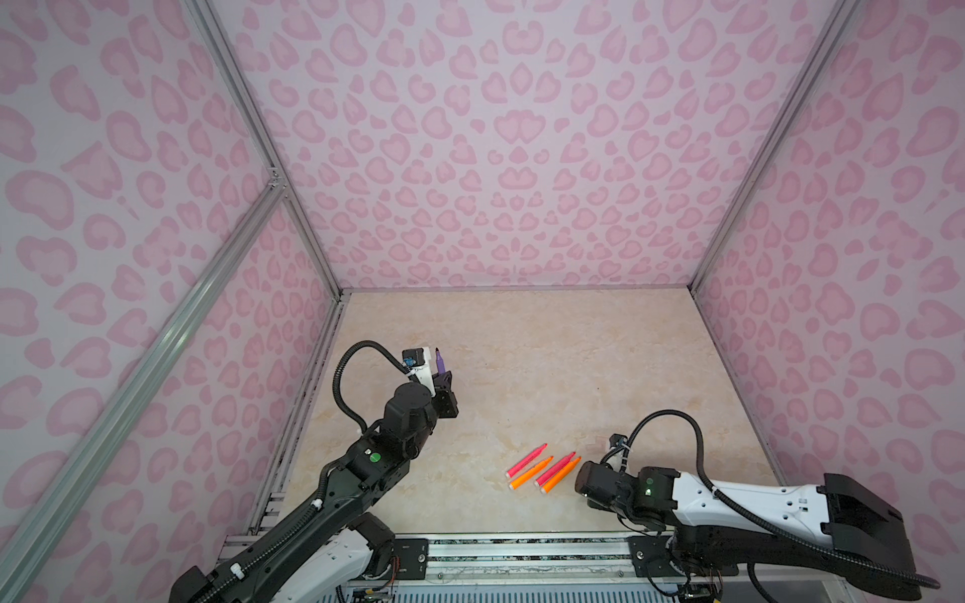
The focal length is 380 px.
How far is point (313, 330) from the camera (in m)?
1.151
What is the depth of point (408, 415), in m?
0.558
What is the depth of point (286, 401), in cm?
100.4
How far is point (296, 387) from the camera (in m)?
1.057
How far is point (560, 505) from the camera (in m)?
0.820
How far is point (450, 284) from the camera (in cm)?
126.0
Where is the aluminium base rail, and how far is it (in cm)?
(479, 569), 73.9 cm
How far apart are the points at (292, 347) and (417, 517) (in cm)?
57.6
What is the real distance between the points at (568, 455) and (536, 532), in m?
0.183
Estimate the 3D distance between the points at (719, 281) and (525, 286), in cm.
59.7
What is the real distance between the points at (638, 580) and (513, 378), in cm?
50.7
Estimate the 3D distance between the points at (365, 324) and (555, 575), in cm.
83.1
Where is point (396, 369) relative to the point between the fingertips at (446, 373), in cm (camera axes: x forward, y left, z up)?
-14.5, 6.4, 2.7
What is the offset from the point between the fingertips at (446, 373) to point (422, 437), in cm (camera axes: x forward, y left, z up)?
-16.3, 1.7, -8.2
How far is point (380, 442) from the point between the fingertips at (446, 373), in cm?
21.7
